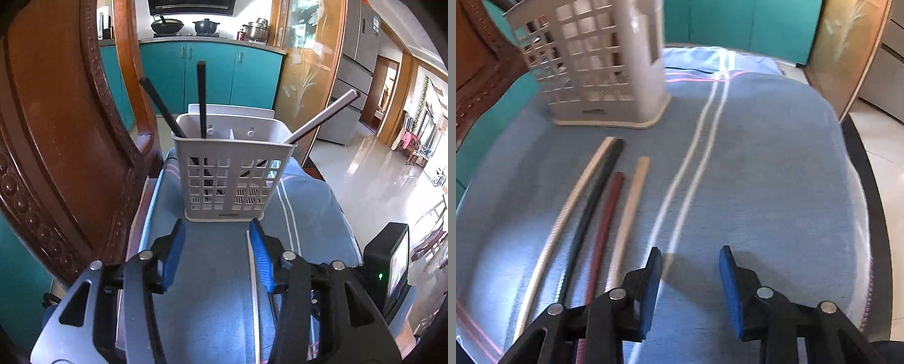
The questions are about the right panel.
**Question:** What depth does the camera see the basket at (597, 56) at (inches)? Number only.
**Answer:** 5.8

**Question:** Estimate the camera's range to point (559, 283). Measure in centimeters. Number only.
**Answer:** 11.3

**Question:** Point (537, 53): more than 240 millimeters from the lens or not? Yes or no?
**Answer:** No.

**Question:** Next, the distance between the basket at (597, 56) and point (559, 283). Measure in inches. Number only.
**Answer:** 6.7

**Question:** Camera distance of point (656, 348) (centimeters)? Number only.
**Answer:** 9.1

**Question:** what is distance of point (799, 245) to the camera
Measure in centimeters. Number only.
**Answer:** 11.9

